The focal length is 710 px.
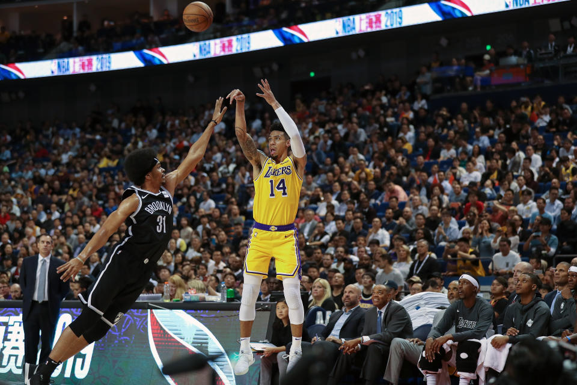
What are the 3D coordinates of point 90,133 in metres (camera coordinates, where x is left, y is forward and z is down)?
(8.60, 30.72, -2.55)

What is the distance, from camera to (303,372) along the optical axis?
11.7 feet

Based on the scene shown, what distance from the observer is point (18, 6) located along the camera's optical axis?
35.1m

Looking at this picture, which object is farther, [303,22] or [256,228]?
[303,22]

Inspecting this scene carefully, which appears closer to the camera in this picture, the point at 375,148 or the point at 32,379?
the point at 32,379

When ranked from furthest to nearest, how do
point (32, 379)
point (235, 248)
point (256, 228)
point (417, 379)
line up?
point (235, 248) > point (417, 379) > point (256, 228) > point (32, 379)

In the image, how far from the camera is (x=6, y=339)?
1155 centimetres

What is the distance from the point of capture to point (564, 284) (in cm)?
891

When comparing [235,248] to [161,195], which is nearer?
[161,195]

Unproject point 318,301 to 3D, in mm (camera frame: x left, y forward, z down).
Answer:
(-483, 11266, 1738)

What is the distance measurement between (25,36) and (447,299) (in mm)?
28842

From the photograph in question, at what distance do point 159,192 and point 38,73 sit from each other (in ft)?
87.2

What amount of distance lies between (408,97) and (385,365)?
49.0 feet

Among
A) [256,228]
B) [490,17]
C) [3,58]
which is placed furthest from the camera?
[3,58]

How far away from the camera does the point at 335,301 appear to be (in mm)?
11906

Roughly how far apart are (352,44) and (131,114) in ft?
34.3

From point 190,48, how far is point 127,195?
22.1 metres

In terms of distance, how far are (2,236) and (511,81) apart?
15270 millimetres

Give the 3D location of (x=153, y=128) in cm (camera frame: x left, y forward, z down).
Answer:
(553, 2898, -262)

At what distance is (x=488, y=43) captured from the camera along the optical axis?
83.7 ft

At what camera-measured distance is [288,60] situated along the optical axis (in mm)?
30969

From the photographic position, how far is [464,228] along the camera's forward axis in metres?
14.2

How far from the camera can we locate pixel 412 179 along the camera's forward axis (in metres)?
17.5
